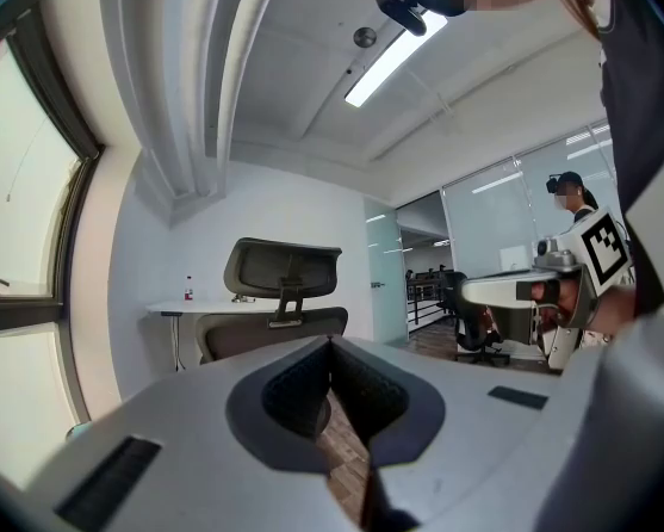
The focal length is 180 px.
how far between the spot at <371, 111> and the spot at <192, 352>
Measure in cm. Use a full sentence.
The real-world distance between the spot at <371, 111> and the spot at <192, 352> is approximately 377 centimetres.
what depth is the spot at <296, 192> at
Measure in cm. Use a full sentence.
From where the picture was taken, the spot at <296, 192> is about 224 centimetres away.
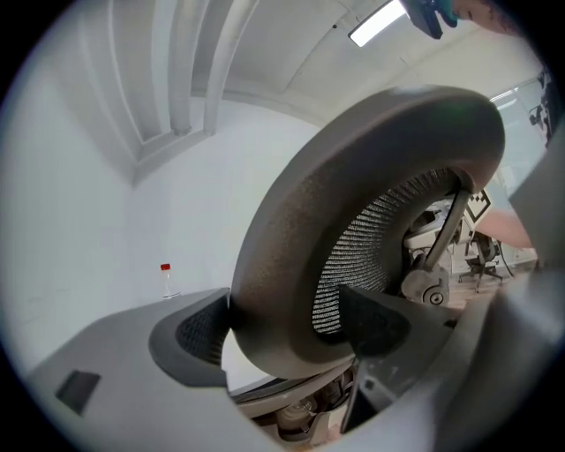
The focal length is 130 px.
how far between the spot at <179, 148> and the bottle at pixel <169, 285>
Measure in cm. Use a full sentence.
The real-world distance between the spot at <179, 148> and the bottle at pixel <169, 285> is approximately 90 centimetres.
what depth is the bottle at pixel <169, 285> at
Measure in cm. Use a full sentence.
From where the picture was taken, the bottle at pixel <169, 285> is about 34 centimetres away.
